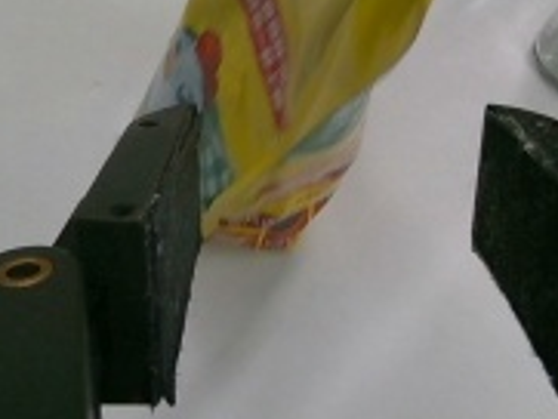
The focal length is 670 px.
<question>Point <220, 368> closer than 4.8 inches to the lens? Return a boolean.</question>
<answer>False</answer>
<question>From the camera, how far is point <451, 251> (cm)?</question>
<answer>I'd estimate 25.6 centimeters.</answer>
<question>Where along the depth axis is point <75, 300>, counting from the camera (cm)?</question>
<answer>About 6.8 centimeters.</answer>
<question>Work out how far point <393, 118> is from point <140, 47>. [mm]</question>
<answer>105 millimeters or so.</answer>
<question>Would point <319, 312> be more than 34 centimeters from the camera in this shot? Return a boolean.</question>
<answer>False</answer>
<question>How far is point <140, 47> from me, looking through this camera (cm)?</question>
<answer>Its depth is about 24.8 centimeters.</answer>
